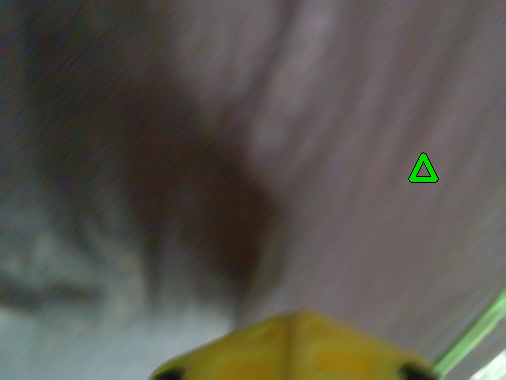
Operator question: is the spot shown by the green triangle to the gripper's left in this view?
no
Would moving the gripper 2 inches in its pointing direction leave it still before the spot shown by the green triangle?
no
